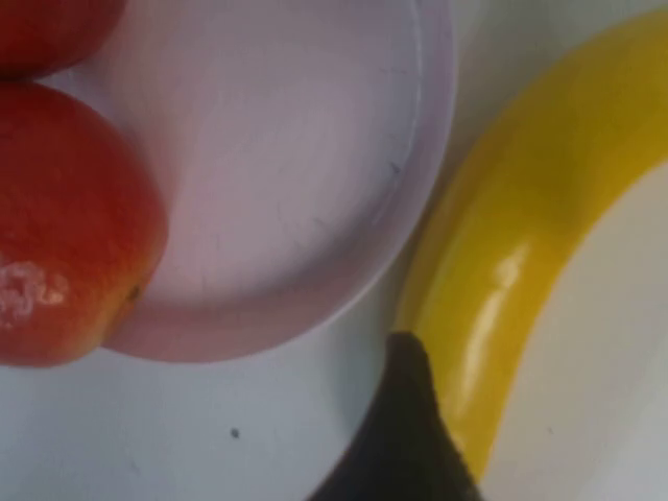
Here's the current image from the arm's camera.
Q1. In this image, which is closer: the spot at [164, 270] or the spot at [94, 286]? Tell me briefly.
A1. Pretty sure it's the spot at [94, 286].

Q2. Tell me how far into the scene the spot at [312, 237] sits, measured from the camera. Tell me briefly.
A2. Its depth is about 209 millimeters.

Q3. What is the true 3D distance from the spot at [94, 286] to the spot at [543, 476]? Tell me briefly.
A3. Estimated: 151 millimeters.

